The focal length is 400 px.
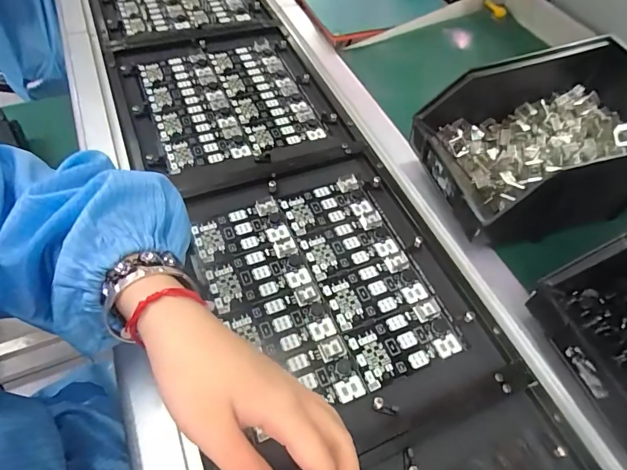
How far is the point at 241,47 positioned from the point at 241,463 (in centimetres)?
59.7

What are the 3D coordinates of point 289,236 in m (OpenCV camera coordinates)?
(-0.026, 0.001, 0.425)

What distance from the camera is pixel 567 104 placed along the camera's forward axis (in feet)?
1.52

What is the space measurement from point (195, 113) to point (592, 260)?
1.515 ft

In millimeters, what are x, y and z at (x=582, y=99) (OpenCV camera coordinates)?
(305, -154, 458)

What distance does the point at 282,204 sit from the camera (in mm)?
450

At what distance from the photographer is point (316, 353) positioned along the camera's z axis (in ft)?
1.16

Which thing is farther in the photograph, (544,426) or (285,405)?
(544,426)

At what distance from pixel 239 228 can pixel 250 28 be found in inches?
15.84

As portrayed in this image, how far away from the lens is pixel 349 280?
0.40m

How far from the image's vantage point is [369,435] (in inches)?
12.49

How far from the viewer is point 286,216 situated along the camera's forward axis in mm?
441

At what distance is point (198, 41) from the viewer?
60.6cm

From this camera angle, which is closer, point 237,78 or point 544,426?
point 544,426

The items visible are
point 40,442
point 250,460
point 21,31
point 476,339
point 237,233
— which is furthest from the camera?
point 21,31

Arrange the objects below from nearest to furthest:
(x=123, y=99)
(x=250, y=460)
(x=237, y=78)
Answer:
(x=250, y=460), (x=123, y=99), (x=237, y=78)

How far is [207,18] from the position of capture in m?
0.67

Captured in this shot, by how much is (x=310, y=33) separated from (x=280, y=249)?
0.42 m

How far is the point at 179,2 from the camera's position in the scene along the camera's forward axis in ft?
2.28

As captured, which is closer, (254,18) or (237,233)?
(237,233)

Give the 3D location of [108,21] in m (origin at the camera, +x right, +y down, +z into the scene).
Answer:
(-0.315, -0.328, 0.618)

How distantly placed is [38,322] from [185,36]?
496mm

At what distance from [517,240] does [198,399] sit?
0.36 metres
